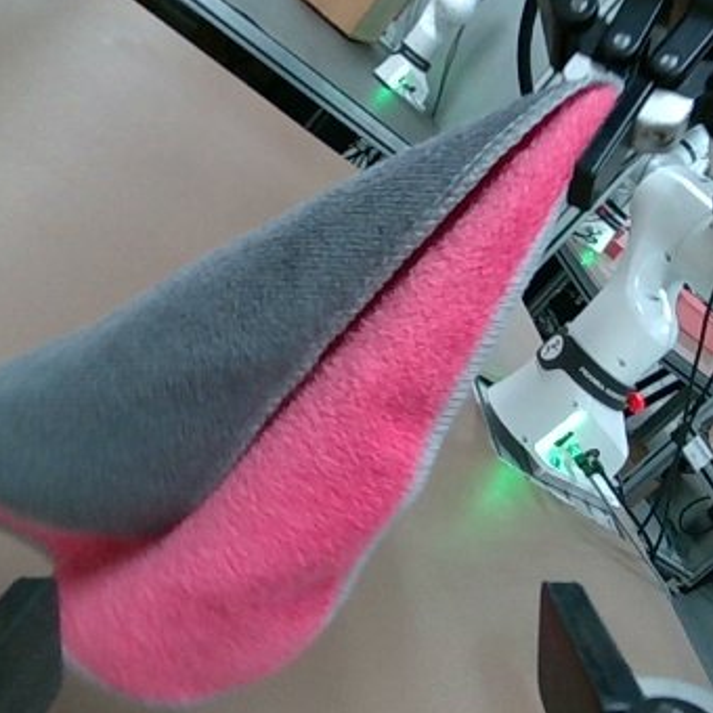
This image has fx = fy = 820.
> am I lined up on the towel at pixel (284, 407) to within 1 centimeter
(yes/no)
No
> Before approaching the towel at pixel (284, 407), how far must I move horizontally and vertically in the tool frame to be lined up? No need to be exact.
Left by 1 centimeter, then up by 3 centimeters
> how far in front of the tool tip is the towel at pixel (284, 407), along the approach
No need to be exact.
Roughly 5 centimeters
